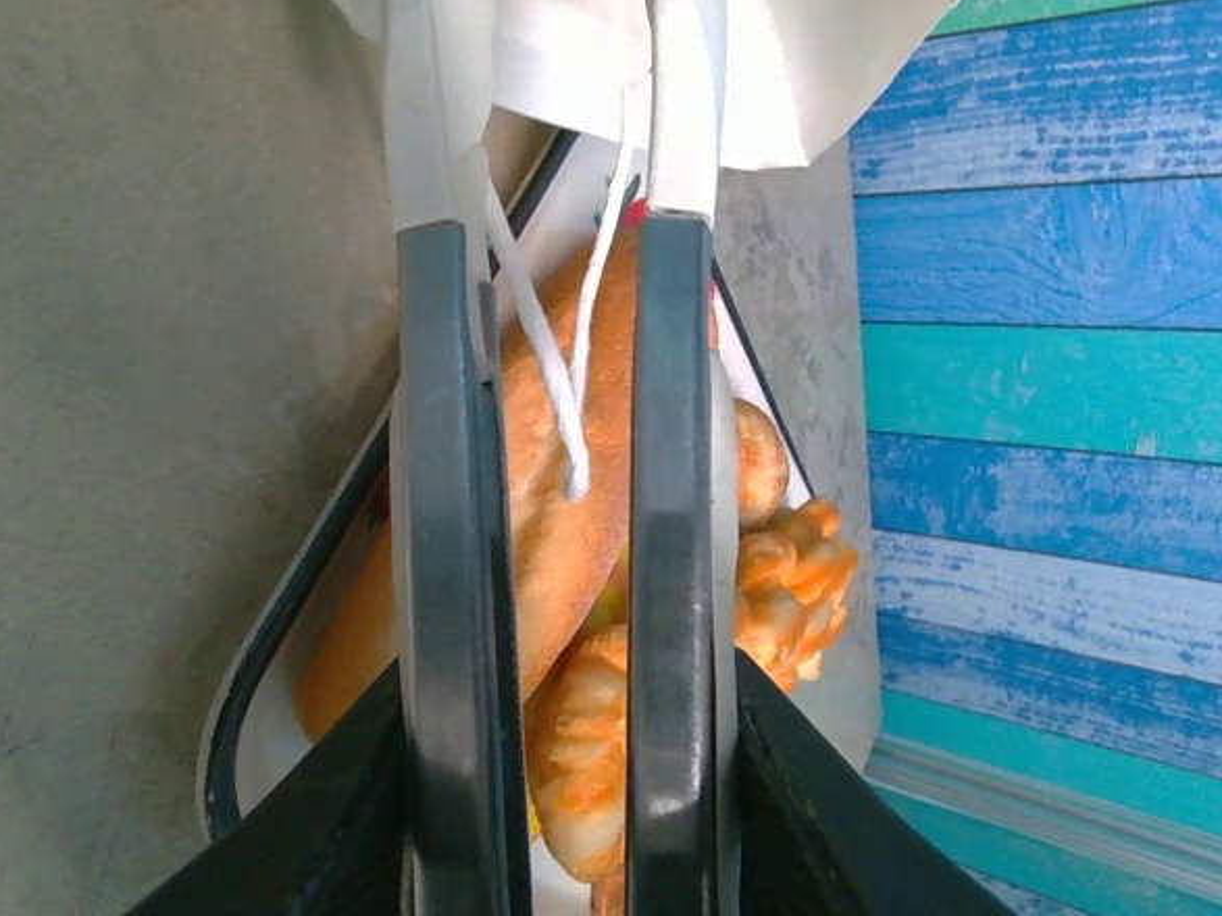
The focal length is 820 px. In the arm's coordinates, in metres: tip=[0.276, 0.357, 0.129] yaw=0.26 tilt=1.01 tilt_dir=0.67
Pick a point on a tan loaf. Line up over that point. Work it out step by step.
Tan loaf: pixel (563, 542)
Where the gripper would land: (87, 533)
Error right in the image ~ 0.089 m
Error up in the image ~ -0.015 m
Image right, in the arm's axes = (cos(yaw), sin(yaw)) = (cos(0.26), sin(0.26)) = (0.966, 0.257)
Image up, in the arm's axes = (-sin(yaw), cos(yaw)) = (-0.257, 0.966)
Move = error right * image right + error up * image up = 0.089 * (0.966, 0.257) + (-0.015) * (-0.257, 0.966) = (0.090, 0.008) m
Target = tip + move = (0.276, 0.357) + (0.090, 0.008) = (0.366, 0.365) m
Distance to move = sqrt(0.090**2 + 0.008**2) = 0.090 m
Already lined up (within 0.02 m)? 0.090 >= 0.02, so no
